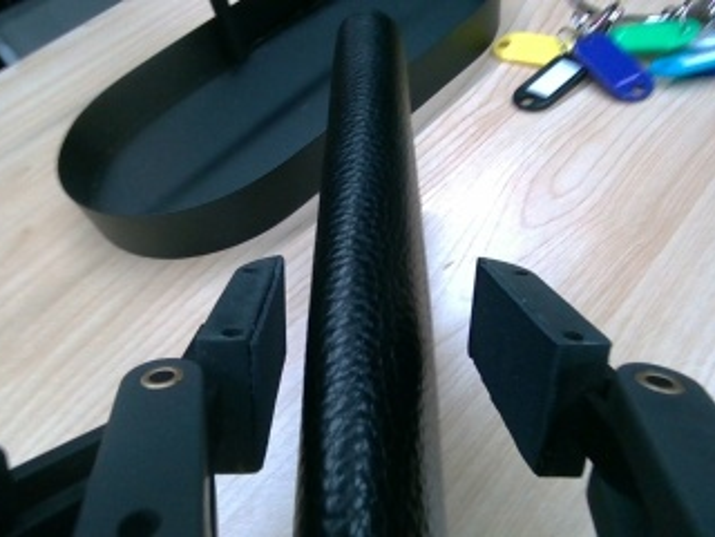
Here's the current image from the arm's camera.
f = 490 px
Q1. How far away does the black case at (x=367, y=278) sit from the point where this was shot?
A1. 3.7 inches or so.

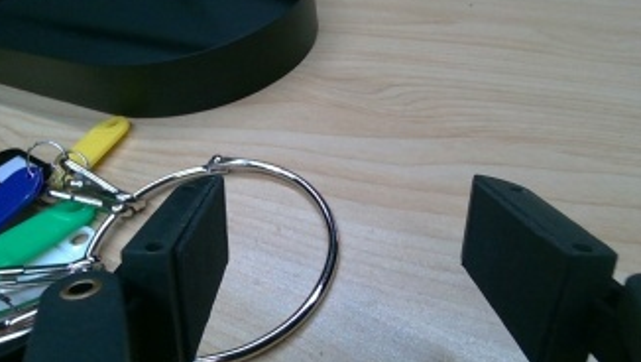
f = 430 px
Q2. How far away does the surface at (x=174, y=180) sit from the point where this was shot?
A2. 6.9 inches or so.

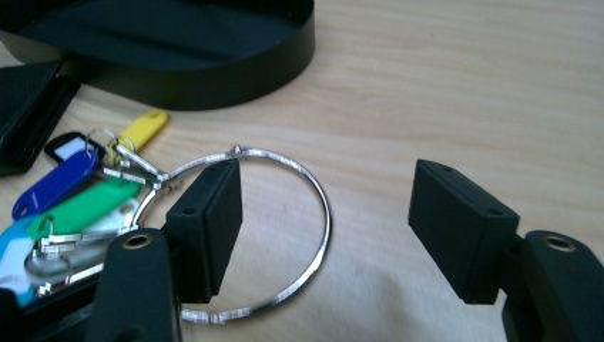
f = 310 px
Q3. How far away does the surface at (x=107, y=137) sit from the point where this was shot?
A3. 7.2 inches or so.

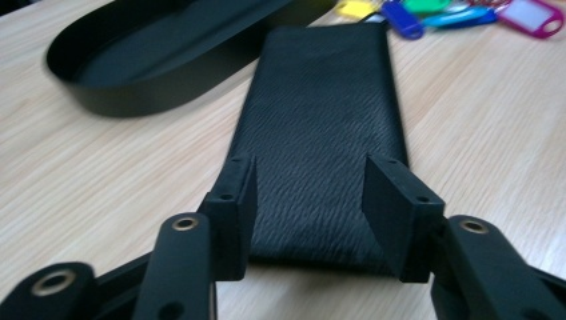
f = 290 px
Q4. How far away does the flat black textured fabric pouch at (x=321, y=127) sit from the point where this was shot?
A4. 6.7 inches or so.

